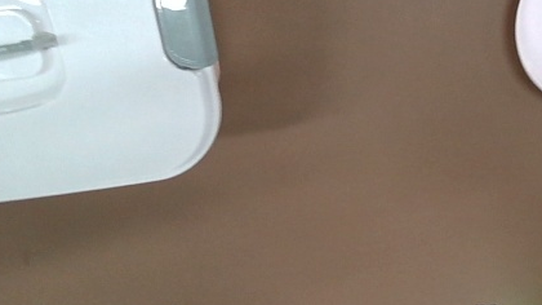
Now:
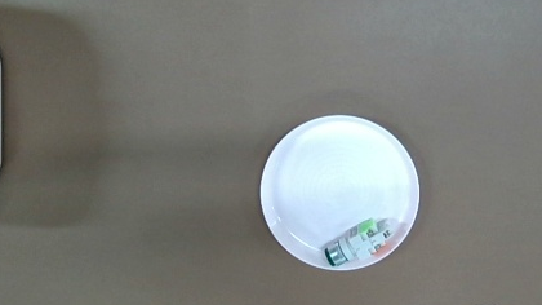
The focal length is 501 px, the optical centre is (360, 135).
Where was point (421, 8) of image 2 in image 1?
out of view
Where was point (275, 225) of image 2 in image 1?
[531, 70]
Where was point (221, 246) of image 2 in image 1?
[468, 108]
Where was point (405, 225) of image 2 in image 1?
out of view
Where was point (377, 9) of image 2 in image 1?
out of view
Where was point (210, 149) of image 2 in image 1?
[446, 1]
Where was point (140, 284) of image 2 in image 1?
[386, 168]
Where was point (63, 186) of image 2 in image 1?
[287, 80]
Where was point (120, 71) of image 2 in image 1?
out of view
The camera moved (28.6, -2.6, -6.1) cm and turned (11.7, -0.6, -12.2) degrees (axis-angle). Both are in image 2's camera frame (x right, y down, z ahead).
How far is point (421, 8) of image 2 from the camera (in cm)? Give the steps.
Same point in image 1: out of view, so can't triangulate
Estimated depth ≈ 56.8 cm
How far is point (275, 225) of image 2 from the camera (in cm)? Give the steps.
Same point in image 1: (531, 70)
Lens distortion: small
Corrected for the turn = (531, 70) rotated by (-11.7, 0.6, 12.2) degrees = (536, 210)
Disparity in x = 536 − 275 = 261 px
Pixels from centre = 536 − 360 = 176 px
Depth = (focal length × move right − pixels from centre × move ahead) ÷ disparity = (501 × 28.6 − 176 × (-6.1)) ÷ 261 = (14328.6 − (-1073.6)) ÷ 261 = 15402.2 ÷ 261 = 59.0 cm
